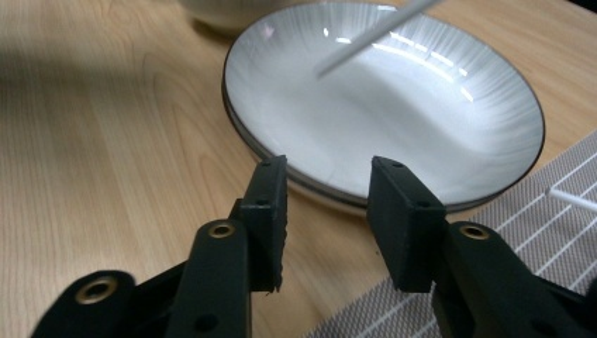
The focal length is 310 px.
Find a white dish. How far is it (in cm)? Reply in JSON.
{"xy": [428, 103], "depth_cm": 20.7}
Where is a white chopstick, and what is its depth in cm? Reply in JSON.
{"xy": [386, 24], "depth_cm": 23.2}
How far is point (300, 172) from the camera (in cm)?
12.9
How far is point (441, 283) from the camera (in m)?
0.073
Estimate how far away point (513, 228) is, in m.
0.165
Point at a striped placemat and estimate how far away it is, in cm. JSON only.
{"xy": [548, 228], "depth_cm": 16.7}
